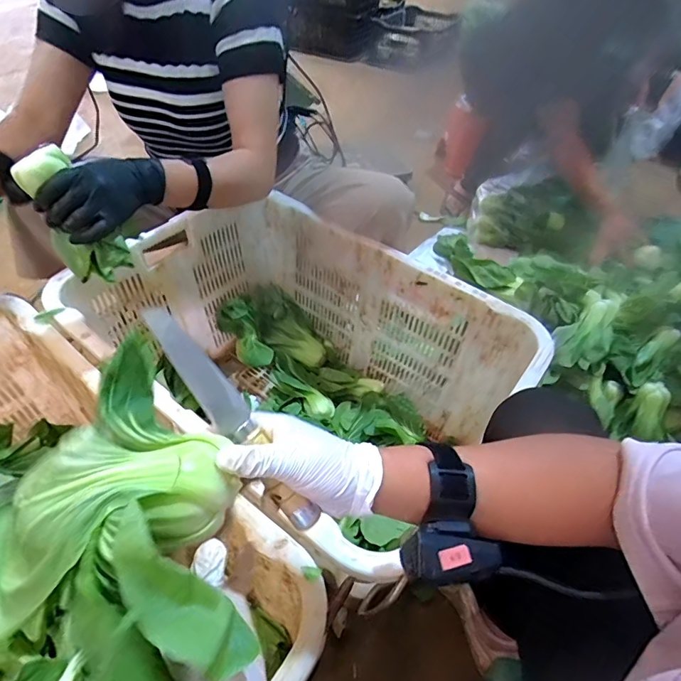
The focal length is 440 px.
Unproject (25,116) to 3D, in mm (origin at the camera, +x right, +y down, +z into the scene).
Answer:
(-475, -338, 658)

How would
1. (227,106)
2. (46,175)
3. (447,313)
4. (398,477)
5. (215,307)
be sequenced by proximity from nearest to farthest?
(398,477)
(46,175)
(227,106)
(447,313)
(215,307)

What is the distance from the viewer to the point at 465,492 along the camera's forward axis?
1.072 feet

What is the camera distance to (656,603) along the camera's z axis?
1.034 feet

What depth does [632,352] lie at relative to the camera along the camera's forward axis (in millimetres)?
824

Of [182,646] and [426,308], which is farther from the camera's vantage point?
[426,308]

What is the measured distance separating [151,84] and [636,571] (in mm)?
867

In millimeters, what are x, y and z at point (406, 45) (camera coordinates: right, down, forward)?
(371, -1645, 2440)

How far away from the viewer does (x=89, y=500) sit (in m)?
0.25

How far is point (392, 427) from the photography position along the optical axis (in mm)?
818

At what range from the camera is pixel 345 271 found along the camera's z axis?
858 mm

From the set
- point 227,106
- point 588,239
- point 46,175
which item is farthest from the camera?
point 588,239

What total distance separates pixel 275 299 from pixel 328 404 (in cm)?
26.8

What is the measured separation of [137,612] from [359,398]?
0.73 metres

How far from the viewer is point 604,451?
1.151ft

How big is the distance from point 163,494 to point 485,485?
238 millimetres

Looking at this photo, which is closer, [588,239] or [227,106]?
[227,106]

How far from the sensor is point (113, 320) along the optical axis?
77.0 cm

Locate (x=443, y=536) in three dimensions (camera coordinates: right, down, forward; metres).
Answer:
(0.075, 0.143, 0.319)

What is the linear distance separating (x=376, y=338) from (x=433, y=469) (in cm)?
59.5

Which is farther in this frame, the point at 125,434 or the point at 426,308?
the point at 426,308

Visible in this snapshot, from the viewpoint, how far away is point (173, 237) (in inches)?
31.40

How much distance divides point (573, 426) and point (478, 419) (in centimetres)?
18.2
